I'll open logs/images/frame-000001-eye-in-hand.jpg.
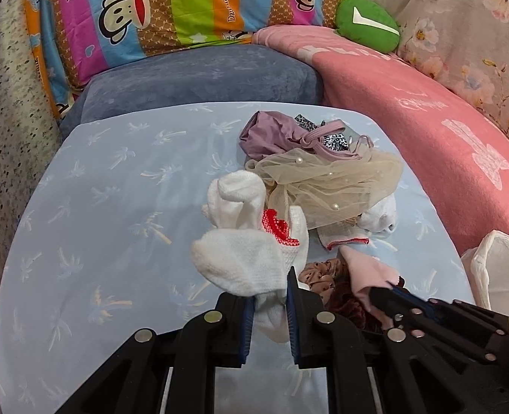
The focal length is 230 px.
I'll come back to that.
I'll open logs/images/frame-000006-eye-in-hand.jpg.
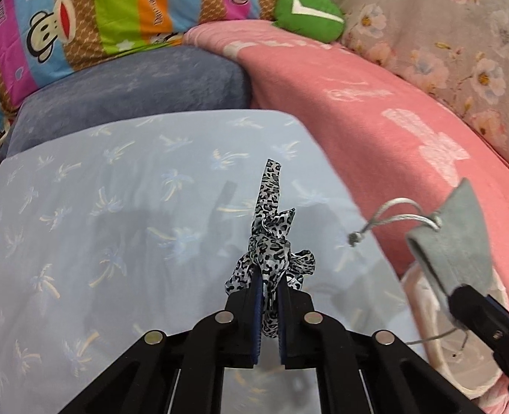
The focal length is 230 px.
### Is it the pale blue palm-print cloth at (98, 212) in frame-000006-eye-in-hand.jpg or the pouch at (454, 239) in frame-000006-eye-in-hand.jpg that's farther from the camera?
the pale blue palm-print cloth

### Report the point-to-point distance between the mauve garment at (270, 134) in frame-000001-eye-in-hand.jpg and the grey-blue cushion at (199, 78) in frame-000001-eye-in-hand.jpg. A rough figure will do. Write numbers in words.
forty centimetres

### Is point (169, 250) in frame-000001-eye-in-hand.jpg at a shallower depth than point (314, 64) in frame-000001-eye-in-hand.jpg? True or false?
true

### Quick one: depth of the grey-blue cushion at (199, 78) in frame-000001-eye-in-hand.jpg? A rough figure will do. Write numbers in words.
fifty-two centimetres

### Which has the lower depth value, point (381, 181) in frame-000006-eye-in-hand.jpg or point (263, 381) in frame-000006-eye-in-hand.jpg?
point (263, 381) in frame-000006-eye-in-hand.jpg

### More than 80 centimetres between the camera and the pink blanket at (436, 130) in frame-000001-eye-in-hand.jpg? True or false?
false

